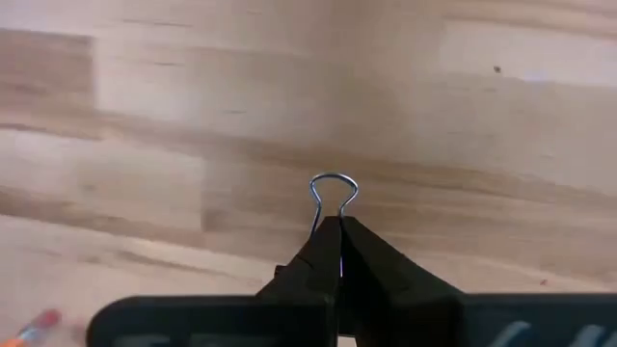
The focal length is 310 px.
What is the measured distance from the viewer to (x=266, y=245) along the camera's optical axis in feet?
0.47

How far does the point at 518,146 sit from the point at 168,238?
157mm

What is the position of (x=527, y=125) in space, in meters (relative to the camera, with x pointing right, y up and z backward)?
(0.081, 0.019, -0.118)

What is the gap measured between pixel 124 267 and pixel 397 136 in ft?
0.48

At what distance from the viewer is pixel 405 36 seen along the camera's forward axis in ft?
0.38

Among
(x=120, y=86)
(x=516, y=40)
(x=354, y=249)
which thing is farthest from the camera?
(x=120, y=86)

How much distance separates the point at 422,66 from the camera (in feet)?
0.39

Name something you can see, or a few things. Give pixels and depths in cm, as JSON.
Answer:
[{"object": "binder clip", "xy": [333, 194], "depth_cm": 13.3}]

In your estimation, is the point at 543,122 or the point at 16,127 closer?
the point at 543,122

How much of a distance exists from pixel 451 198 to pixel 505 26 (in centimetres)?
6.6

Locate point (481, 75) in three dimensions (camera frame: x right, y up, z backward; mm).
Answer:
(62, 37, -116)

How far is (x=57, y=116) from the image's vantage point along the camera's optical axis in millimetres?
143

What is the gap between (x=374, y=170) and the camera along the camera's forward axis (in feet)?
0.42

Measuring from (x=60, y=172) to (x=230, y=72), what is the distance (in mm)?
99

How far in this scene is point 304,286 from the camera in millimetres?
61

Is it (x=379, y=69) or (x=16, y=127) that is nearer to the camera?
(x=379, y=69)

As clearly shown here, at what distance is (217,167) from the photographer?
13.8cm

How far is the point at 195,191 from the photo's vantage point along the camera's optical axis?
0.14 metres
